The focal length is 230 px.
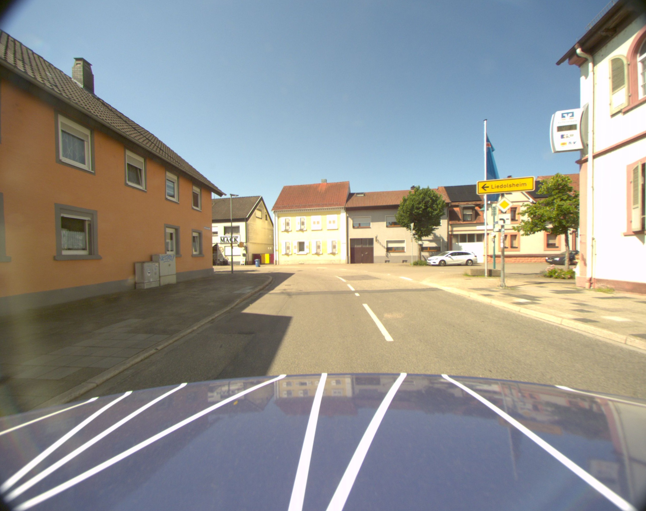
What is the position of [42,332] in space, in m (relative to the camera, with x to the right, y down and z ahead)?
(-5.80, 1.59, 4.90)

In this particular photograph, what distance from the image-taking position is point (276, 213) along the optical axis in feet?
103

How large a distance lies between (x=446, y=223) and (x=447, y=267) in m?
7.55

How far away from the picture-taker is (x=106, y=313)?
6429 millimetres

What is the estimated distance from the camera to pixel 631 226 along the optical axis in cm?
670

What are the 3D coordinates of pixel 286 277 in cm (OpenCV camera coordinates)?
(-249, 156, 1634)

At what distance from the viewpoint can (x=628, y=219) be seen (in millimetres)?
6801

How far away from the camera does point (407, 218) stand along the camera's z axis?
24.5 metres

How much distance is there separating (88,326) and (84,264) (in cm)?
349

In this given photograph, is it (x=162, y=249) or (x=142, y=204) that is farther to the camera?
(x=162, y=249)

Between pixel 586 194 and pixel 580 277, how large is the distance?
2.95 metres

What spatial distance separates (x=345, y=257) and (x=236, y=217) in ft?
52.5

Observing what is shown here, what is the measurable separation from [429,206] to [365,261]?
997 cm

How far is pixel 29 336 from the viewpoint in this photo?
4632mm

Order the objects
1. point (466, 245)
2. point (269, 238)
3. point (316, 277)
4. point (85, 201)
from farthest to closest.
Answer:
point (269, 238) > point (466, 245) > point (316, 277) > point (85, 201)

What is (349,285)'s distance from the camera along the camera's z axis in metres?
11.9

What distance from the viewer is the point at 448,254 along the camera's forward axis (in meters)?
22.4

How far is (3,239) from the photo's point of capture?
5.75 m

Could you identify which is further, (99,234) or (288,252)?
(288,252)

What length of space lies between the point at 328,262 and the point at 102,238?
22.7 m

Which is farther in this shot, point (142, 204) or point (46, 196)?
point (142, 204)

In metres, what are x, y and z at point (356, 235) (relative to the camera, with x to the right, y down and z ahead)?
(4.21, -2.51, 29.15)

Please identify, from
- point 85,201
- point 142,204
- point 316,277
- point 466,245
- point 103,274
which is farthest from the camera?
point 466,245
